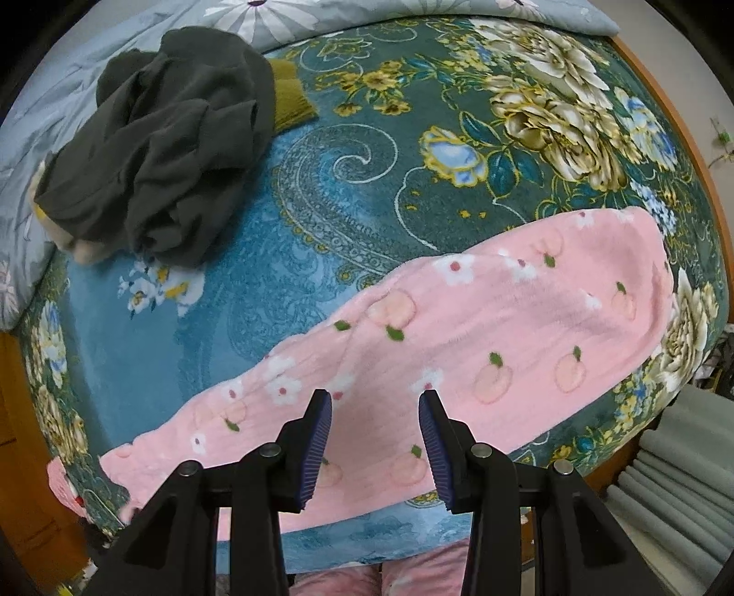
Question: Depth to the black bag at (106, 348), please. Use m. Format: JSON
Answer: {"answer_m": null}

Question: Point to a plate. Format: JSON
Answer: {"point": null}

Question: Locate a single crumpled dark grey garment and estimate the distance from the camera (m). Format: JSON
Answer: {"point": [160, 138], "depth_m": 0.182}

